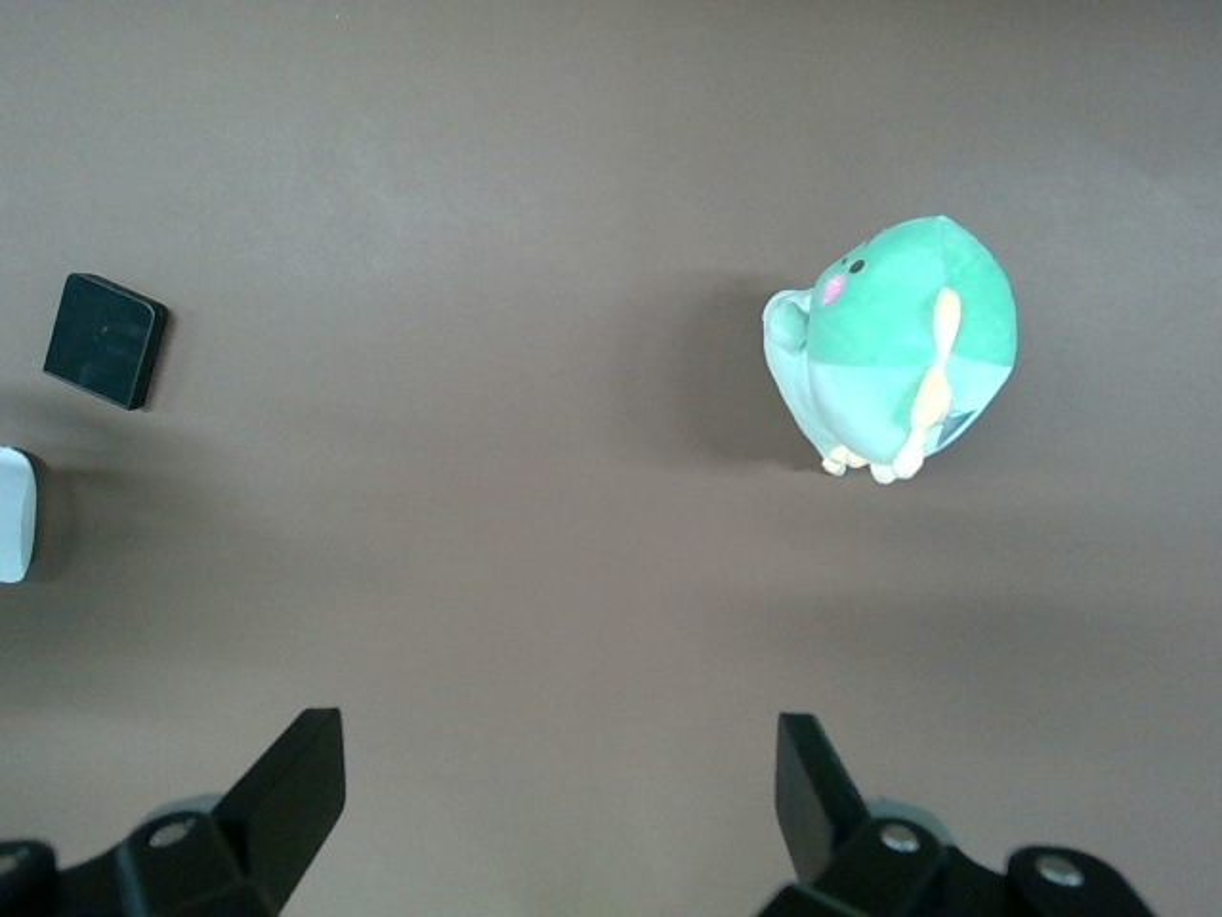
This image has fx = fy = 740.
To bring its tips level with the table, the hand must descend 39 cm.
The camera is 54 cm above the table.
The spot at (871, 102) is 0 cm above the table.
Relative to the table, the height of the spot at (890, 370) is 17 cm.
